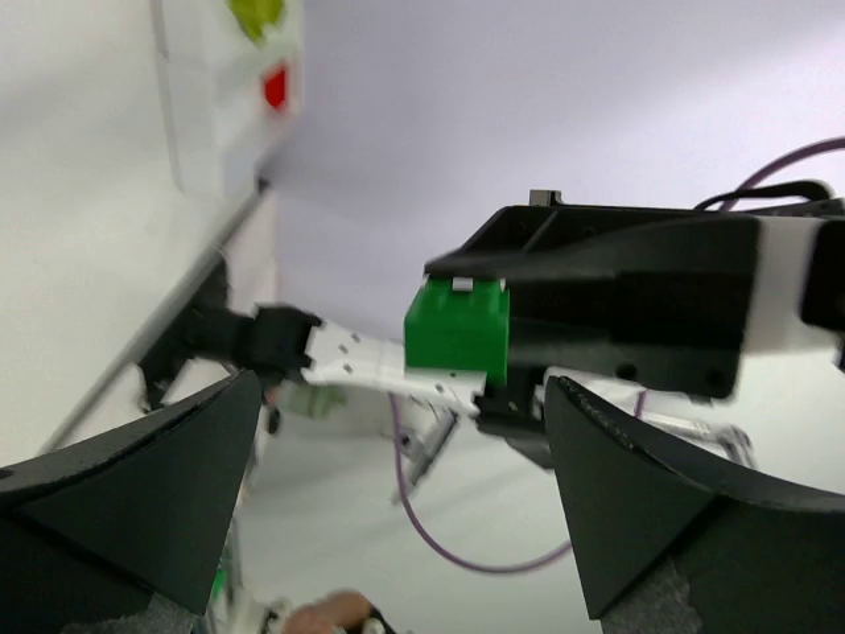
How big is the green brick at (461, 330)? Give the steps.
Real span ~ 3.2 cm
Edge pixels: (404, 329), (508, 332)
Span in pixels = sqrt((508 - 404)**2 + (332 - 329)**2) = 104 px
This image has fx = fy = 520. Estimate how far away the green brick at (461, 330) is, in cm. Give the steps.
Distance = focal length * real span / span in pixels = 520 * 3.2 / 104 = 16.0 cm
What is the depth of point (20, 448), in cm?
35.6
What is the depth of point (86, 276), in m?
0.390
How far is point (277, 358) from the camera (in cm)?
53.9
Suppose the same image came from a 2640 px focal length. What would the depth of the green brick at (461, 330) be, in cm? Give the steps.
Distance = focal length * real span / span in pixels = 2640 * 3.2 / 104 = 81.2 cm
